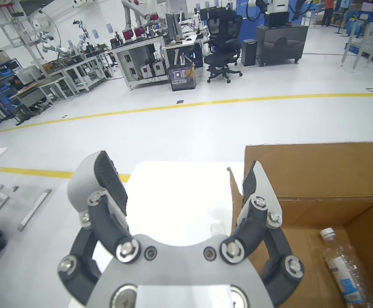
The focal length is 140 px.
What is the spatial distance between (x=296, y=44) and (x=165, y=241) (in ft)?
12.730

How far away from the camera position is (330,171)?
0.827ft

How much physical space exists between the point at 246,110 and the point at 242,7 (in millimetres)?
3470

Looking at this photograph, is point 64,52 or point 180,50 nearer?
point 180,50

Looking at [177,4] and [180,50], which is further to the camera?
[177,4]

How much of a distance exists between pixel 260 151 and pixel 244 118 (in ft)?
5.543

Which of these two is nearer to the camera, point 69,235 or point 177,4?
point 69,235

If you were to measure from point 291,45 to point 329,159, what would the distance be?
360.3cm

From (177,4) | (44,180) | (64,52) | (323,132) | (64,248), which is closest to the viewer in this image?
(64,248)

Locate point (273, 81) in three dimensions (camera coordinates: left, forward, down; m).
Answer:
(-1.593, 2.324, -1.282)

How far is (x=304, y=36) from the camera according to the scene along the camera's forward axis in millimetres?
2312

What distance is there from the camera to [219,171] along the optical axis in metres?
0.559

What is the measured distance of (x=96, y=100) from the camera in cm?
322.5

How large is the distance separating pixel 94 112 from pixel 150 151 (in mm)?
1915

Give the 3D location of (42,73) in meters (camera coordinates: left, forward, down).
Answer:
(3.942, 3.599, -2.315)

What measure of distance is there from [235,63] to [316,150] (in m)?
3.896

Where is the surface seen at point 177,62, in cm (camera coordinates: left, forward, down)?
(8.5, 261.3, -177.2)

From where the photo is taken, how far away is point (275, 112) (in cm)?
173.9

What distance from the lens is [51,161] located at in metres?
1.882

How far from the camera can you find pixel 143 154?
5.401 ft

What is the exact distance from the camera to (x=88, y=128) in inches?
92.20

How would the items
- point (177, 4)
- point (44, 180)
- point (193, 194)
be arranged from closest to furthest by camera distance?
point (193, 194)
point (44, 180)
point (177, 4)

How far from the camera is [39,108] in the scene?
3572mm
